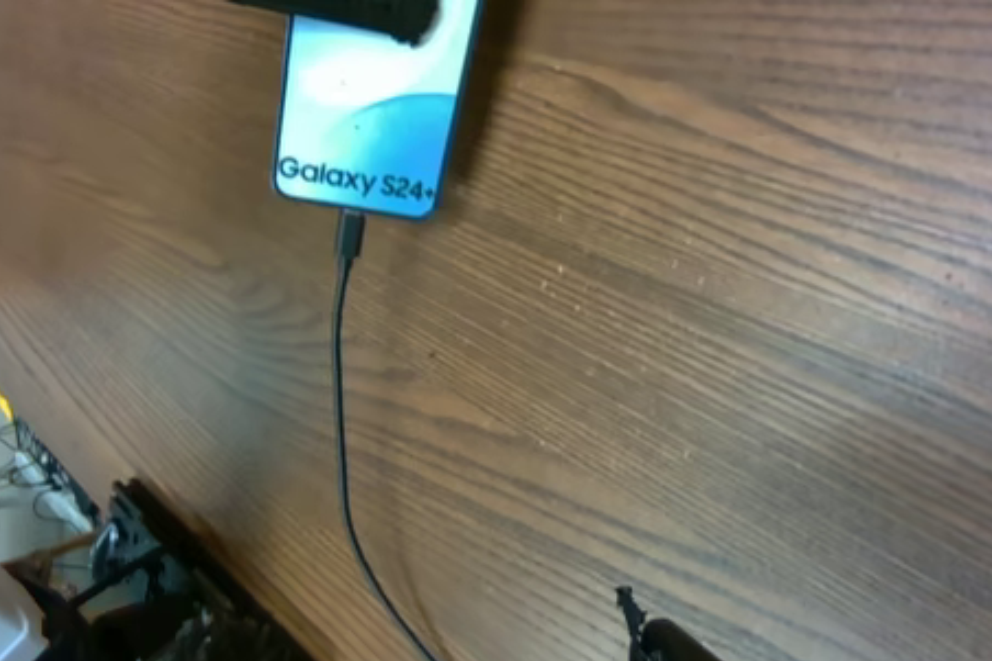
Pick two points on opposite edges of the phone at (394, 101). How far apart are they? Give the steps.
Real size ≈ 7.3 cm
Opposite edges: (285, 84), (456, 111)
Size in the image = sqrt((456 - 285)^2 + (111 - 84)^2) = 173 px
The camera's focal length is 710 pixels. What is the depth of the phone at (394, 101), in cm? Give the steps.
Depth = focal length * real size / size in the image = 710 * 7.3 / 173 = 30.0 cm
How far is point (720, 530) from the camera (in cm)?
28.4
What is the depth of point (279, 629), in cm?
46.6
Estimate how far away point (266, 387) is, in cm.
45.9
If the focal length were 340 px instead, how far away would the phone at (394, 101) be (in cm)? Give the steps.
Depth = focal length * real size / size in the image = 340 * 7.3 / 173 = 14.3 cm
